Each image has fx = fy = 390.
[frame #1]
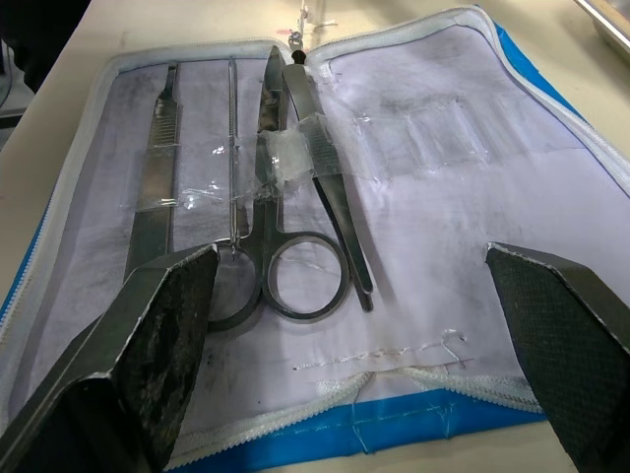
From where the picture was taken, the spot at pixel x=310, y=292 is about 10 centimeters away.
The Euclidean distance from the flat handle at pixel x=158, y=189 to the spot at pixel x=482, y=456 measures 11 centimeters.
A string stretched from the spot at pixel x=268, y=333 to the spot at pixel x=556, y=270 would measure 6 centimeters.
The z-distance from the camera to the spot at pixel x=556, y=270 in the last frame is 7 centimeters.
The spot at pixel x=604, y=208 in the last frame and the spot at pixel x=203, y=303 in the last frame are 11 centimeters apart.
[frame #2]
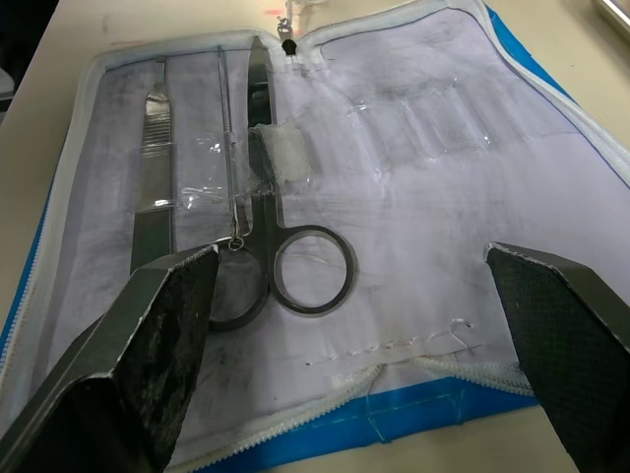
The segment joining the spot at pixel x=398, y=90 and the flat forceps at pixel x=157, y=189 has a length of 9 centimeters.
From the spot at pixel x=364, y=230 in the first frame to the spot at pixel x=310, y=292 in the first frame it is 2 centimeters.
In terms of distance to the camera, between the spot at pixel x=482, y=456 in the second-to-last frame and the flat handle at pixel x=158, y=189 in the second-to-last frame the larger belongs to the flat handle at pixel x=158, y=189 in the second-to-last frame.
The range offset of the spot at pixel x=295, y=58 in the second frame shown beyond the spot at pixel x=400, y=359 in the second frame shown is 7 centimeters.
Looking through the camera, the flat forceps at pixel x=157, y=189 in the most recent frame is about 12 centimeters away.
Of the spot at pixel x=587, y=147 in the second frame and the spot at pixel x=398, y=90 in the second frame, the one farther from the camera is the spot at pixel x=398, y=90 in the second frame.
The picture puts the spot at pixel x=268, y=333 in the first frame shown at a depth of 9 centimeters.
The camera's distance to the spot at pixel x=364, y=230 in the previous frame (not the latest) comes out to 11 centimeters.
